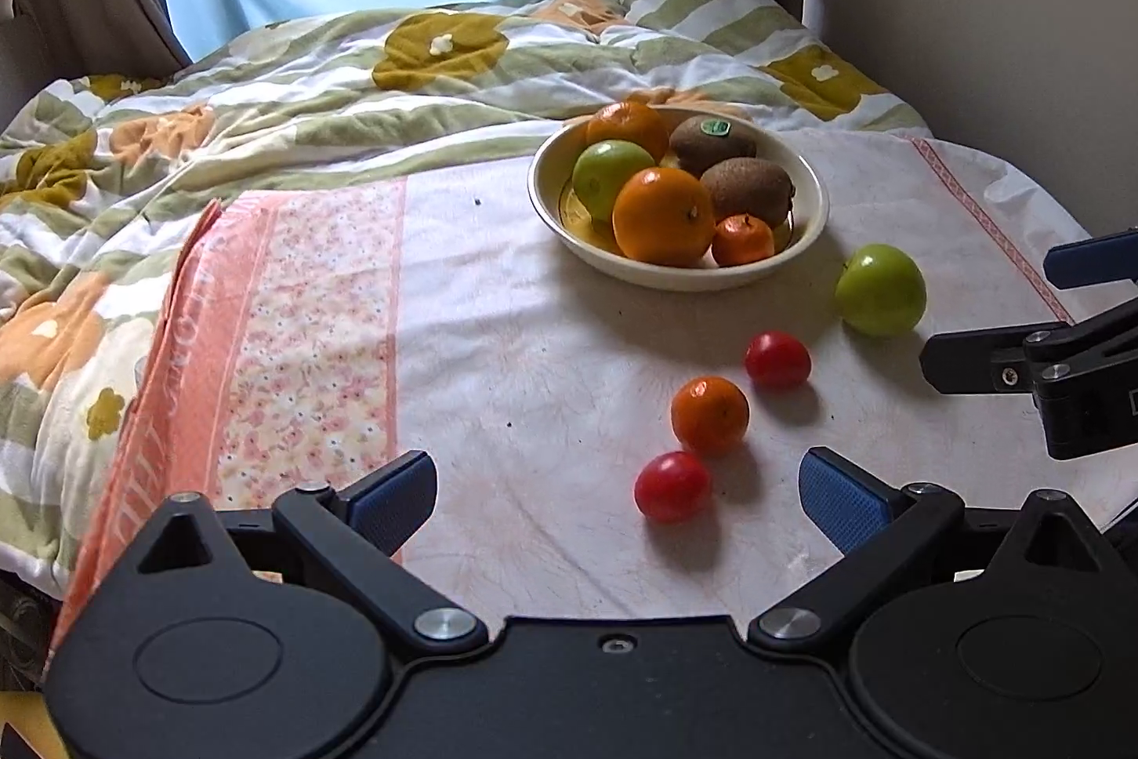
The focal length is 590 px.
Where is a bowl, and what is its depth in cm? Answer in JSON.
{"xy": [812, 201], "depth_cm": 37.8}
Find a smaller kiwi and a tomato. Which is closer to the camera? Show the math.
Smaller kiwi: pixel (755, 187), depth ≈ 35.5 cm
Tomato: pixel (672, 488), depth ≈ 24.2 cm
Compare the depths: 24.2 < 35.5
Closer to the camera: tomato
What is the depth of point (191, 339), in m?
0.314
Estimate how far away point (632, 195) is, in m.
0.323
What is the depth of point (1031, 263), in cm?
38.7
